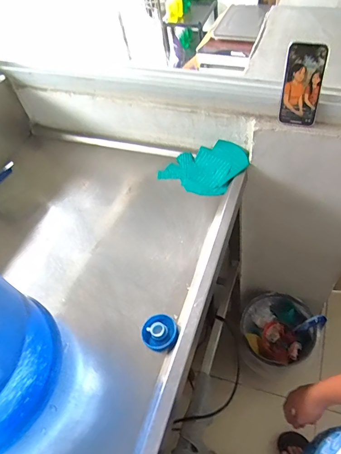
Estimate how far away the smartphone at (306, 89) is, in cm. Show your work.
Edges: (310, 43), (293, 124)
Physical size across the view: about 16.0 cm
Apparent size = sqrt((310 - 293)^2 + (124 - 43)^2) = 83 px
Focal length: about 330 px
Depth = focal length * physical size / apparent size = 330 * 16.0 / 83 = 63.6 cm
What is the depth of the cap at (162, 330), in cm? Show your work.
Edges: (160, 314), (160, 352)
Physical size across the view: about 6.5 cm
Apparent size = 352 - 314 = 38 px
Depth = focal length * physical size / apparent size = 330 * 6.5 / 38 = 56.4 cm
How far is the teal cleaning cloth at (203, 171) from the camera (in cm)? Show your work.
Edges: (157, 178), (244, 148)
Physical size across the view: about 21.7 cm
Apparent size = sqrt((244 - 157)^2 + (178 - 148)^2) = 92 px
Depth = focal length * physical size / apparent size = 330 * 21.7 / 92 = 77.8 cm
